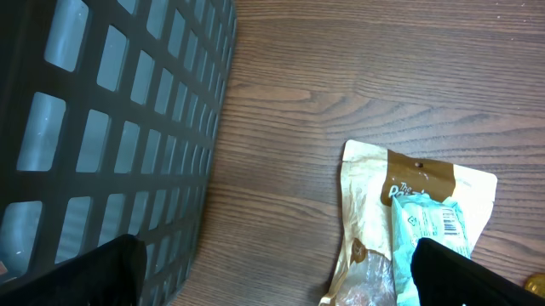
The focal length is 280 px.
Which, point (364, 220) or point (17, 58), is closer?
point (17, 58)

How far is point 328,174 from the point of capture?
306 mm

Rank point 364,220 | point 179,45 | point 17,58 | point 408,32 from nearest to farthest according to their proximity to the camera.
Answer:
1. point 17,58
2. point 179,45
3. point 364,220
4. point 408,32

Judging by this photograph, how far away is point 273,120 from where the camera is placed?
1.054 ft

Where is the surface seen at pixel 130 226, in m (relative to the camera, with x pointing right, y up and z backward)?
(-0.079, -0.040, -0.153)

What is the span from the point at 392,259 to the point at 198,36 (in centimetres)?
24.7

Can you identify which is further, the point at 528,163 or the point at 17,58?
the point at 528,163

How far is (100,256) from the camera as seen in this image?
7.6cm

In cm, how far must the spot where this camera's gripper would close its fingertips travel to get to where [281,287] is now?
23.6

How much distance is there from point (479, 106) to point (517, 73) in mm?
51

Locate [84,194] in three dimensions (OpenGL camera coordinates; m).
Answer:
(-0.078, -0.017, -0.114)

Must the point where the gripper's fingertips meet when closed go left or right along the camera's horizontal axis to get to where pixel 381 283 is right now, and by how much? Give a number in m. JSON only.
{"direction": "right", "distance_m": 0.098}

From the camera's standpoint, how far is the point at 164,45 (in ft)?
0.52

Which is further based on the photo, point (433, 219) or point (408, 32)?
point (408, 32)

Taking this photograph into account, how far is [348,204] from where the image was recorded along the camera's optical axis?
0.29 m

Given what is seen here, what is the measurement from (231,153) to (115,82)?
20.7cm

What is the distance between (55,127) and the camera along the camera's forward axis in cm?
9.5

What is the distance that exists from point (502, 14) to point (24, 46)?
1.321ft

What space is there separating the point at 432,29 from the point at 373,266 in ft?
0.86

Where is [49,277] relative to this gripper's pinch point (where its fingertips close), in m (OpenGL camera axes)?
(-0.051, 0.005, 0.031)

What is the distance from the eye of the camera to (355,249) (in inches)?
10.84

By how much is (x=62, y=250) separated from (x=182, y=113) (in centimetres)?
11.5

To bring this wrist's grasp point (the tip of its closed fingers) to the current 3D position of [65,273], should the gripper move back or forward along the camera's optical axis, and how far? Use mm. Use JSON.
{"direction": "back", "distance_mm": 29}

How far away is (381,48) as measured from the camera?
12.23 inches

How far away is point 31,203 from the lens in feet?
0.30

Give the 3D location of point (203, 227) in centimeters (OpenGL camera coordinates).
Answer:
(-8.2, -8.6, -32.1)

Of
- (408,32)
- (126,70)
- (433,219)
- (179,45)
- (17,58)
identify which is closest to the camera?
(17,58)
